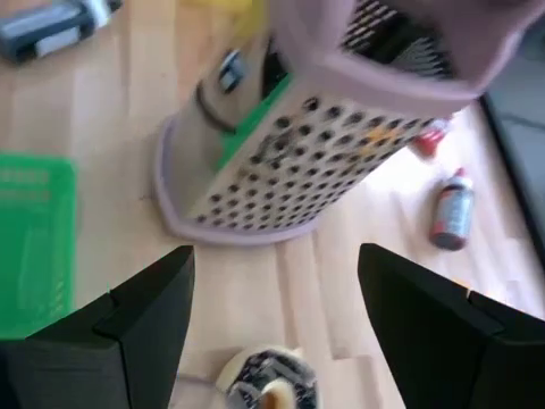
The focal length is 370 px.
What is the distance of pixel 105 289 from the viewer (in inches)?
10.36

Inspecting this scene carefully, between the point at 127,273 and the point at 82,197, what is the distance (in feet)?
0.227

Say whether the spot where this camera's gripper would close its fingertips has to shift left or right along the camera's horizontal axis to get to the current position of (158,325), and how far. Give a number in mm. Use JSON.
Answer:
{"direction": "left", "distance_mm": 27}

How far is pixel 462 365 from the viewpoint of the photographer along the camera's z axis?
6.6 centimetres

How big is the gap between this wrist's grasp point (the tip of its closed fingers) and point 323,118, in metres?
0.095

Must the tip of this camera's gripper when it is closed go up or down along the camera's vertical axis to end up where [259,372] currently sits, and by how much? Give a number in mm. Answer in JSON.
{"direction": "down", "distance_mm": 102}

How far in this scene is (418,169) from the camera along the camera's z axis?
1.580ft

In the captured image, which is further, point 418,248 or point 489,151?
point 489,151

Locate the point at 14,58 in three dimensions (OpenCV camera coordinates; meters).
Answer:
(-0.203, -0.115, 0.276)

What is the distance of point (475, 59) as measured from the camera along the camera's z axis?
18.8cm

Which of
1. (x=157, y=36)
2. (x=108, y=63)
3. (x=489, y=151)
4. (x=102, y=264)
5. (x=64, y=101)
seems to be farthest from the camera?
(x=489, y=151)

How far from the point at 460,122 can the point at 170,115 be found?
0.444 meters

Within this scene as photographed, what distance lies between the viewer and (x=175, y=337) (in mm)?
87

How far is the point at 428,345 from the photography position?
75 millimetres

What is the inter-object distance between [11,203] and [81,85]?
0.403 feet

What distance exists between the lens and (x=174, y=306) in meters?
0.085

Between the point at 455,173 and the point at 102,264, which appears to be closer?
the point at 102,264

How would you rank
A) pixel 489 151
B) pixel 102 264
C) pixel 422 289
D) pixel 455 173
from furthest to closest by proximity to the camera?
1. pixel 489 151
2. pixel 455 173
3. pixel 102 264
4. pixel 422 289

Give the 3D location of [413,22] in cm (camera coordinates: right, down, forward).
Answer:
(8.3, -10.7, 22.0)

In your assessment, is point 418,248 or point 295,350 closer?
point 295,350

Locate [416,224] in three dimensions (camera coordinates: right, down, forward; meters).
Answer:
(0.167, 0.023, 0.443)

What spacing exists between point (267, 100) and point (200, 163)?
0.082m

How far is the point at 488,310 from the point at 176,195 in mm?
240

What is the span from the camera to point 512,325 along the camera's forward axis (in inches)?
2.51

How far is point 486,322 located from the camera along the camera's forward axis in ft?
0.211

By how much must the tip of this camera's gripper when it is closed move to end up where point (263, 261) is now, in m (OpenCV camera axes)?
(-0.012, 0.033, 0.222)

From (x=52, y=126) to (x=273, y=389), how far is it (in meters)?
0.265
